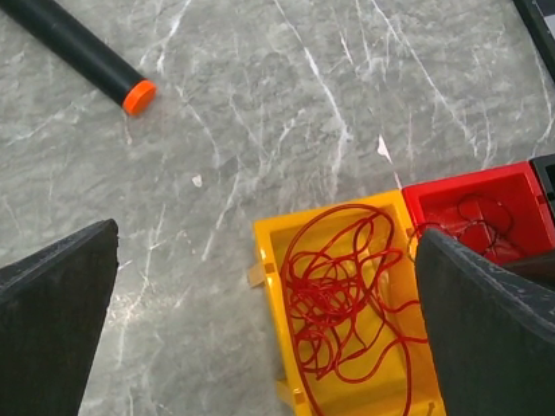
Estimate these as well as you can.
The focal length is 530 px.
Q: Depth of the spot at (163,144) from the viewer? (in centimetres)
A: From the lens, the spot at (163,144) is about 45.9 centimetres away.
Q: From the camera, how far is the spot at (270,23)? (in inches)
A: In camera coordinates, the spot at (270,23) has a depth of 20.0 inches.
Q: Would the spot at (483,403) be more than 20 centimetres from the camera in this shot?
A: no
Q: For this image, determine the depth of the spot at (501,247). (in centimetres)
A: Seen from the camera, the spot at (501,247) lies at a depth of 47.2 centimetres.
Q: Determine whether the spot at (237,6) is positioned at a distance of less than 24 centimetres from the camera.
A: no
